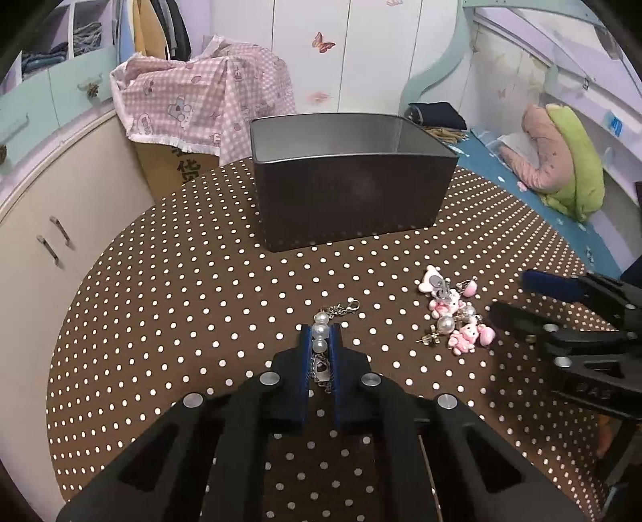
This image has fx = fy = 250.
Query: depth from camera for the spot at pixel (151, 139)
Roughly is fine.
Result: roughly 60 cm
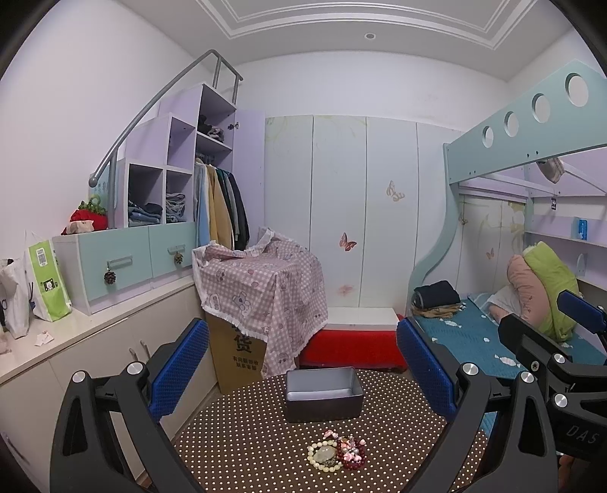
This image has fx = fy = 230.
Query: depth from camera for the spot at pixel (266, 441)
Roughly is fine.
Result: roughly 31 cm
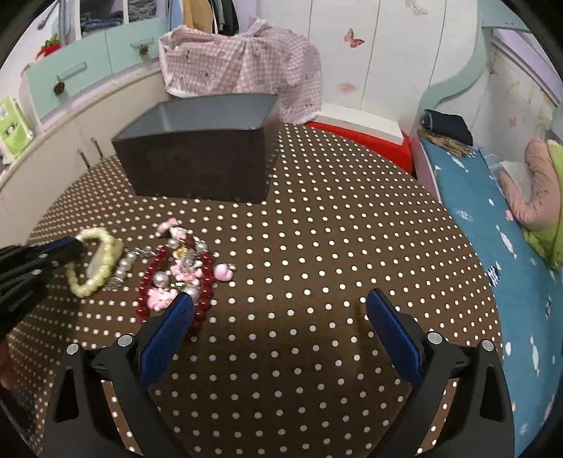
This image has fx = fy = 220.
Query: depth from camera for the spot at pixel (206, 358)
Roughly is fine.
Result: roughly 12 cm
